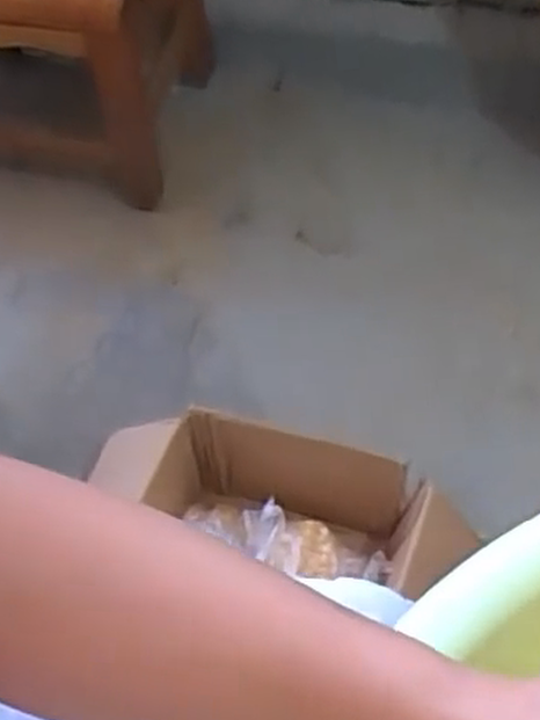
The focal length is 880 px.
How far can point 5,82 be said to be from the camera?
1.611 metres

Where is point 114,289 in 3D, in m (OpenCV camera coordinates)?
(-0.214, -0.099, 1.213)

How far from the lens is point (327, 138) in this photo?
5.115ft

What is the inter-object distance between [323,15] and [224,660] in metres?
1.324

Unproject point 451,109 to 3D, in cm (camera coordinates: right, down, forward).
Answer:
(30.4, -42.1, 145.9)

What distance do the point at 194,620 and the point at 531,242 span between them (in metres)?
1.088

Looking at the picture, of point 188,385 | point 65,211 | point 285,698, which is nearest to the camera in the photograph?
point 285,698

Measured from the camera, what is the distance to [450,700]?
0.957 ft

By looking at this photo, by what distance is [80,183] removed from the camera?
53.79 inches

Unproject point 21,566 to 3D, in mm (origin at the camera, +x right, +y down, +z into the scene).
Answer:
(-87, 72, 314)

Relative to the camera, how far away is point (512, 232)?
50.96 inches

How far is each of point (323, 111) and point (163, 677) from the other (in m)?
1.337

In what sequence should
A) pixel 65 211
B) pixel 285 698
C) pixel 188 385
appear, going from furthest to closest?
pixel 65 211, pixel 188 385, pixel 285 698

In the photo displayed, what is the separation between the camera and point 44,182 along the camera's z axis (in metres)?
1.386

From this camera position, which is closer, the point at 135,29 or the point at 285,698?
the point at 285,698

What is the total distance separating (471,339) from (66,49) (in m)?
0.674

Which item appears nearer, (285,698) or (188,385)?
(285,698)

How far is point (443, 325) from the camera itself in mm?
1244

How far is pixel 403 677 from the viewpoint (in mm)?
298

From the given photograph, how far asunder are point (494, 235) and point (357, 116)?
0.377 m

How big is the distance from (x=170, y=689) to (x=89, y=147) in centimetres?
110.3

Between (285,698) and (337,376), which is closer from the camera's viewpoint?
(285,698)

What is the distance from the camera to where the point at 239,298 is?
50.97 inches
